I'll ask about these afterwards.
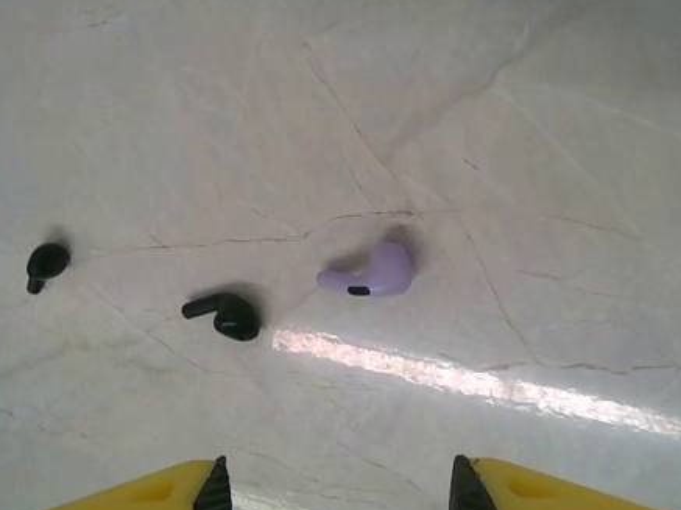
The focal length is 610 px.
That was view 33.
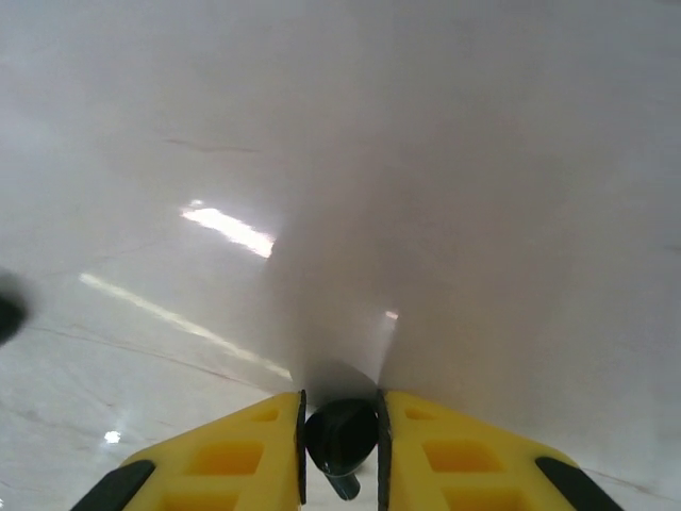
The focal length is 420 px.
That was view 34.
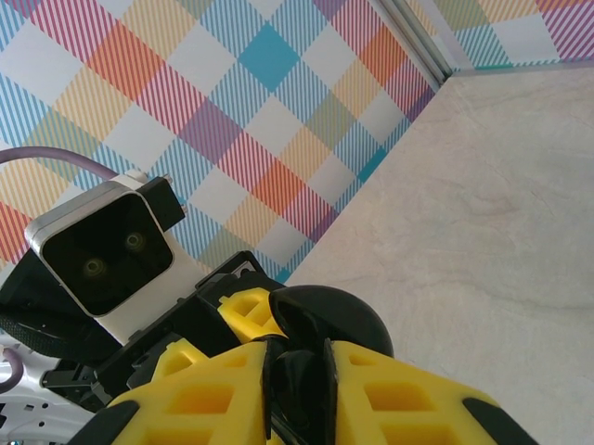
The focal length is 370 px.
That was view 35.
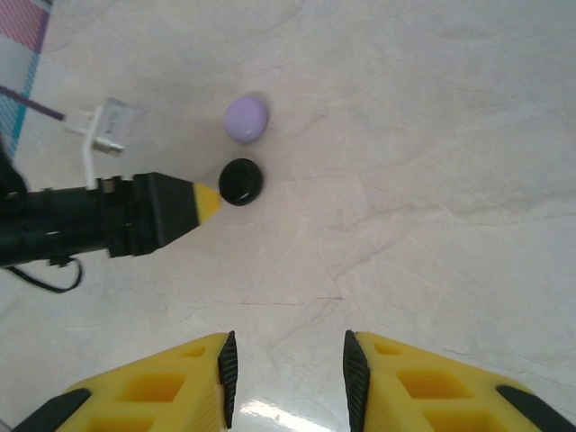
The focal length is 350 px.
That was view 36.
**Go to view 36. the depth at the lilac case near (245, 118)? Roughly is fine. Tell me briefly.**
About 37 cm from the camera.

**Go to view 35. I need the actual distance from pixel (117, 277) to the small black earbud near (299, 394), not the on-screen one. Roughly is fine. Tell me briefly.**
Somewhere around 10 cm.

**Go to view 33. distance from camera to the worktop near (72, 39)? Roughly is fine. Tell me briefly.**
That's 22 cm.

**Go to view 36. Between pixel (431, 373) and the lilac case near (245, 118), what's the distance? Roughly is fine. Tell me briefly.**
33 cm

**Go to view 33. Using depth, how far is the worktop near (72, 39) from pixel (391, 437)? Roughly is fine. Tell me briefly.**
Around 18 cm, point to point.

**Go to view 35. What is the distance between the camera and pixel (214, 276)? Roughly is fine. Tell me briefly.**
It's about 18 cm away.

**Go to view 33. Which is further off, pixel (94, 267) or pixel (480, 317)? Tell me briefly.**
pixel (94, 267)

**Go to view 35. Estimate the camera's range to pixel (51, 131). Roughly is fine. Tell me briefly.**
Approximately 58 cm.

